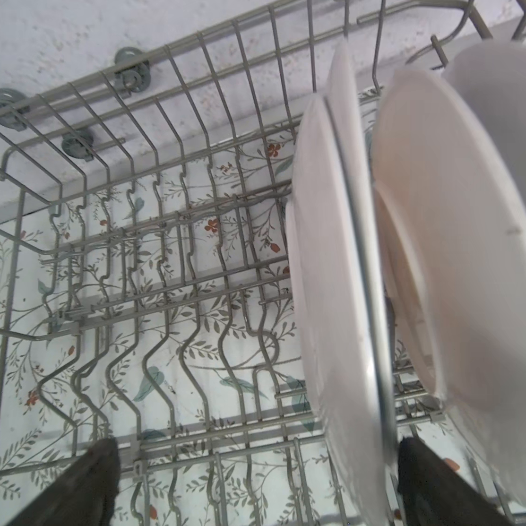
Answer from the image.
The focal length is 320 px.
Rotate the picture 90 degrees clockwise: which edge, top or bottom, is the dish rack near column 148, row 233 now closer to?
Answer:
top
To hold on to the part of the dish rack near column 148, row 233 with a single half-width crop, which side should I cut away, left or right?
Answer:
right
